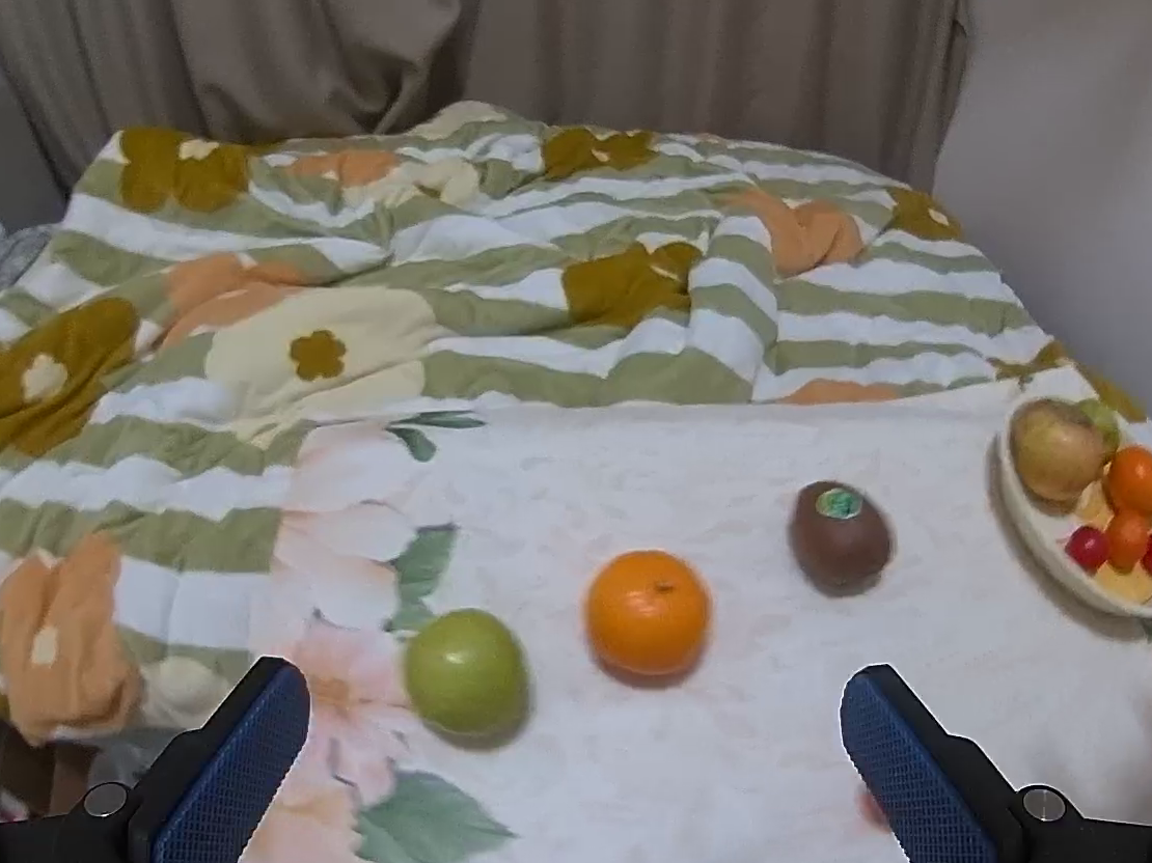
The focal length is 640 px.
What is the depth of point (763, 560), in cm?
34.0
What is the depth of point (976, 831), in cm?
6.1
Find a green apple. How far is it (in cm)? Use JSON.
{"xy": [464, 661], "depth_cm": 25.0}
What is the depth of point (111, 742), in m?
0.495
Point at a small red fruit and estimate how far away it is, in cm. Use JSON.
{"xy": [1087, 544], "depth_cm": 31.5}
